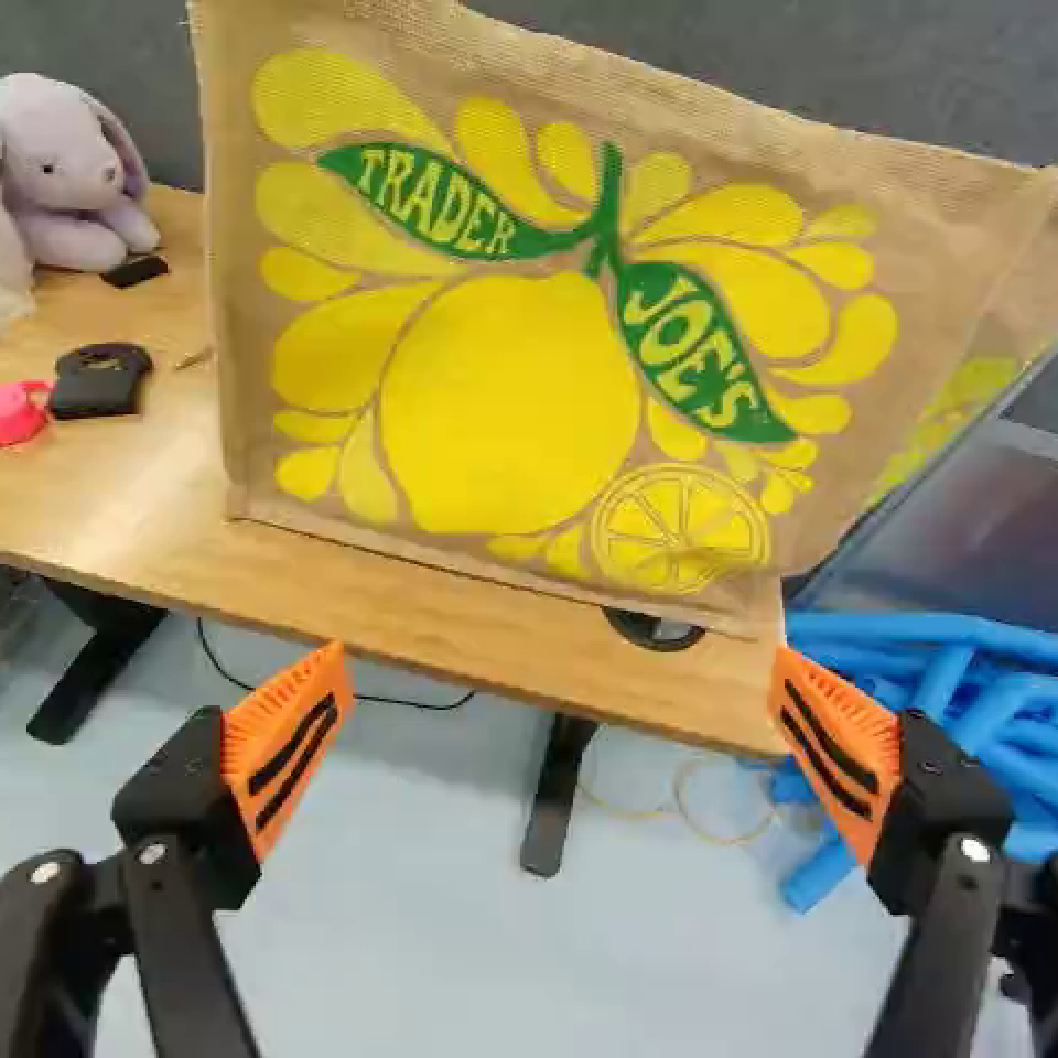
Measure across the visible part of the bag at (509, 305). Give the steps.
Physical size ~ 43.1 cm
Endpoints: (206, 220), (955, 432)
Size in pixels = sqrt((955 - 206)**2 + (432 - 220)**2) = 778 px
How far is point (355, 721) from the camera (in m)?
1.015
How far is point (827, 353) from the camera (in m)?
0.300
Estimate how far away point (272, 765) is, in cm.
13.1
